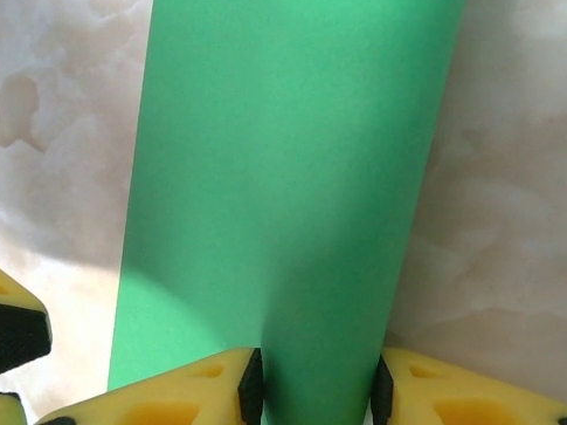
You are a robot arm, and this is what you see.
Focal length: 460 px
(1) is the camera less than 3 cm away from the point at (527,46)
Yes or no?
Solution: no
(2) Work out whether the point at (405,24) or the point at (263,95) is the more distant one.
Solution: point at (263,95)
(3) Please tell me the depth of the point at (519,56) as seen from the camera. Report lengths in cm. Leave out the unit.
Solution: 7.5
(4) which one closer to camera, the point at (185,283) or the point at (301,281)?
Solution: point at (301,281)
(5) Camera-to-point at (366,367) range (cm)? Leave out the unit.
Solution: 9.0
